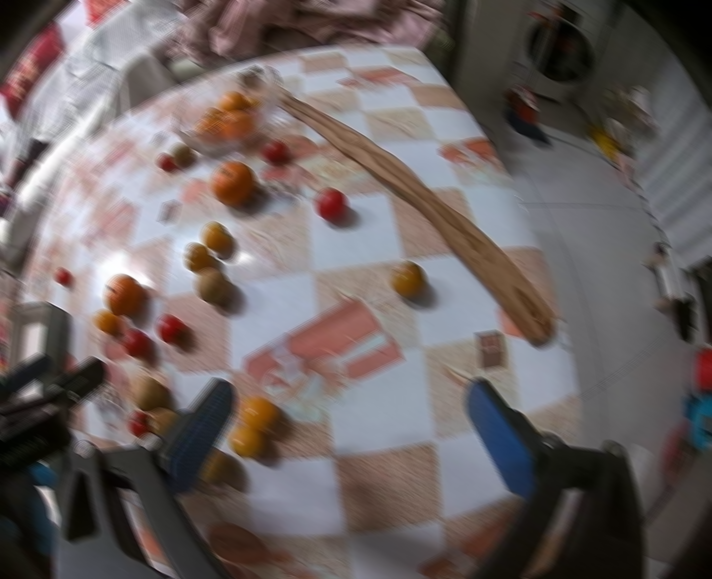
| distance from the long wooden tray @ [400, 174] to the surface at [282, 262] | 0.118 m. |
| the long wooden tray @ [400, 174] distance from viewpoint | 0.203 m. |
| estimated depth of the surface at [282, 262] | 0.196 m. |
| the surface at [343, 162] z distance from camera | 0.223 m. |
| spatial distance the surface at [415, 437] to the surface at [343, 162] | 0.227 m. |
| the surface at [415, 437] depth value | 0.157 m. |
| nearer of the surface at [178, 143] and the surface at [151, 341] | The surface at [151, 341]. |
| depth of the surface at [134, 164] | 0.255 m. |
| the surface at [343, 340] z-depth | 0.178 m. |
